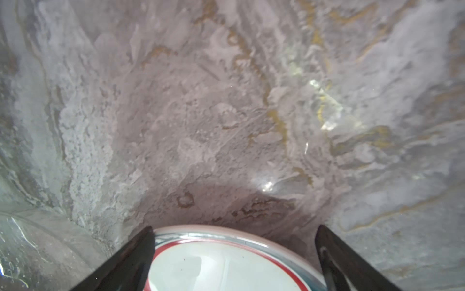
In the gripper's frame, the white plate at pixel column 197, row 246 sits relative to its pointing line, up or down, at three centimetres down.
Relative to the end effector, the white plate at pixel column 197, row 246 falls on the left.
